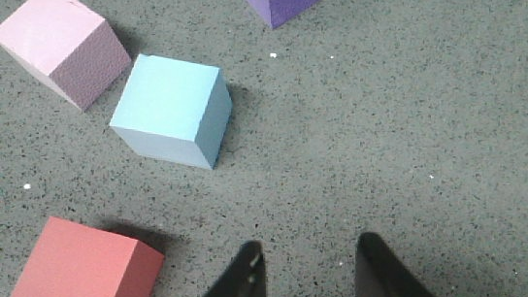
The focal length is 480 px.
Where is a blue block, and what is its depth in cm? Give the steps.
Pixel: (173, 110)
Endpoints: (120, 99), (226, 121)
Size in pixels = √((226 - 120)² + (121 - 99)²) = 108 px
Physical size ≈ 8.0 cm
Distance = focal length × physical size / size in pixels = 480 × 8.0 / 108 = 35.6 cm
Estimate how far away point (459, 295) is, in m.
0.343
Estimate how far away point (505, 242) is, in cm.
35.8
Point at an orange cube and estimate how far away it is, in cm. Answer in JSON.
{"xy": [87, 280], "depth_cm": 28.9}
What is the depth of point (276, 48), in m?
0.424
